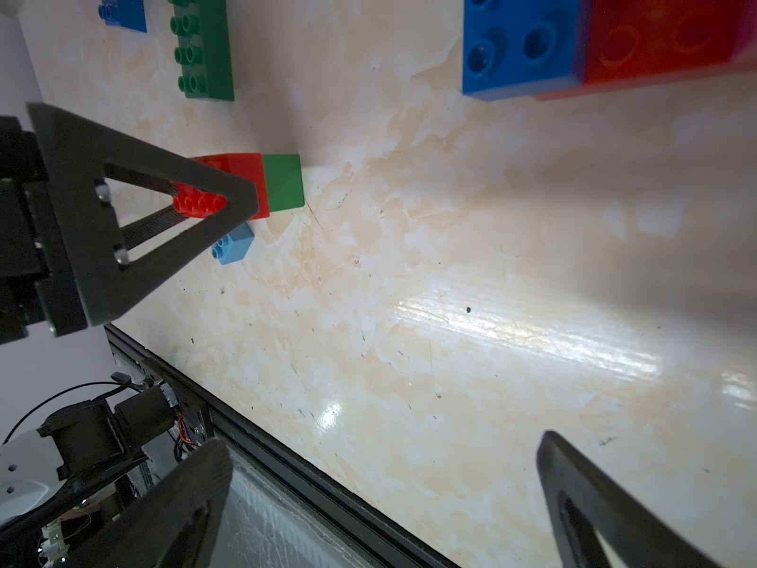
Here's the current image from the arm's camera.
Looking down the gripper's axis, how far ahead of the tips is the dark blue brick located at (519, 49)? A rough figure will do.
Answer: roughly 4 centimetres
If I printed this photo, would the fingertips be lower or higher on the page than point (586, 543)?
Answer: higher
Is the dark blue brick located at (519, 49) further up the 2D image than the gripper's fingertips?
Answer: yes
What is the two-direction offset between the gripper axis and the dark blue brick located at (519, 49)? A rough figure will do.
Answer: 4 centimetres to the right, 10 centimetres up
